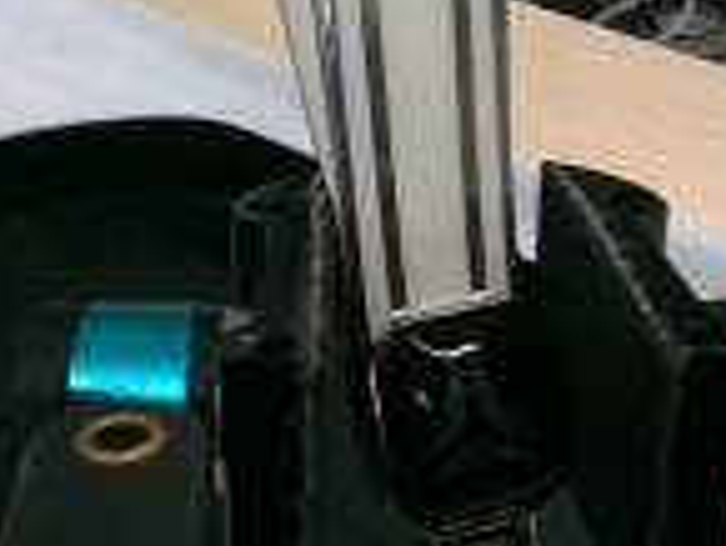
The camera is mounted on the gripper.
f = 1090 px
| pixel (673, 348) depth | 7.8 centimetres |
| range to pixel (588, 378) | 9.4 centimetres |
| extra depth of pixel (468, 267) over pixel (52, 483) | 3.7 centimetres |
